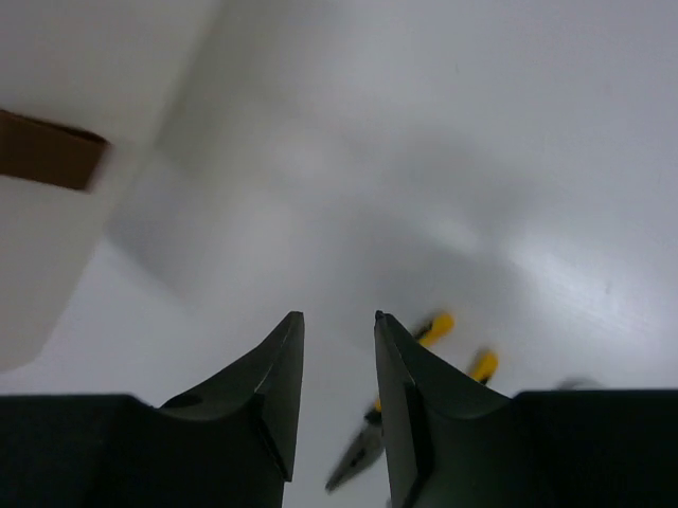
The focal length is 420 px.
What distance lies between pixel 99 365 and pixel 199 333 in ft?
0.397

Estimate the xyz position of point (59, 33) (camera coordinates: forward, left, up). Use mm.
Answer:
(230, 160, 126)

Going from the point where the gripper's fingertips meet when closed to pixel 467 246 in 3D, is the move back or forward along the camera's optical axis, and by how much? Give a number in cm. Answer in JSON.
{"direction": "forward", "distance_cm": 13.5}

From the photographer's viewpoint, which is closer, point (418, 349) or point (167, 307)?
point (418, 349)

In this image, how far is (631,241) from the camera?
0.834ft

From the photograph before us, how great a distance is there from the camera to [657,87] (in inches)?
9.71

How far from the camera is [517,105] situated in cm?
27.1

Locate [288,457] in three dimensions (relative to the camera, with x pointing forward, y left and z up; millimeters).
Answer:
(108, 15, -52)

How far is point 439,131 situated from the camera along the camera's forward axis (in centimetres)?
28.7

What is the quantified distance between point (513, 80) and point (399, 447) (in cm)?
25.8

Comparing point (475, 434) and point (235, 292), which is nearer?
point (475, 434)

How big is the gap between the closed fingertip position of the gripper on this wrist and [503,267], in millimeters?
169

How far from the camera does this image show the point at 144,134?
1.095 feet

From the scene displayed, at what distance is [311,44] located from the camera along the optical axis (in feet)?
1.024

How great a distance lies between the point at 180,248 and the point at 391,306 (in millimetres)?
188

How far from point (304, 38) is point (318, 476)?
339 mm

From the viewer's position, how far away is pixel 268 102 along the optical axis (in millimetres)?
325

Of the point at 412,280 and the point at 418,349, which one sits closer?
the point at 418,349

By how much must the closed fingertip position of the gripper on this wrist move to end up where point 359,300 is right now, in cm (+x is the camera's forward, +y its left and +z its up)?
(16.0, -1.2, -0.9)

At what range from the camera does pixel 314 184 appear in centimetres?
31.6

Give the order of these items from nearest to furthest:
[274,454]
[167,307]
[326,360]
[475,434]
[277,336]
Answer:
[475,434], [274,454], [277,336], [326,360], [167,307]

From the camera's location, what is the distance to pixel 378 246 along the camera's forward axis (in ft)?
0.995

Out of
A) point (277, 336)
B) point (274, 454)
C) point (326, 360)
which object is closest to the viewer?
point (274, 454)

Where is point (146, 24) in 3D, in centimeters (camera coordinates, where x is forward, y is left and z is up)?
(27.1, 13.1, 15.4)

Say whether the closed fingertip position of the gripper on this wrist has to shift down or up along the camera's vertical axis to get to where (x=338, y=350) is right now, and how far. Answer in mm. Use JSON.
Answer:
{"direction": "down", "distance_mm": 48}

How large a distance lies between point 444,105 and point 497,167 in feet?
0.185

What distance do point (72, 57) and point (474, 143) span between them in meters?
0.254
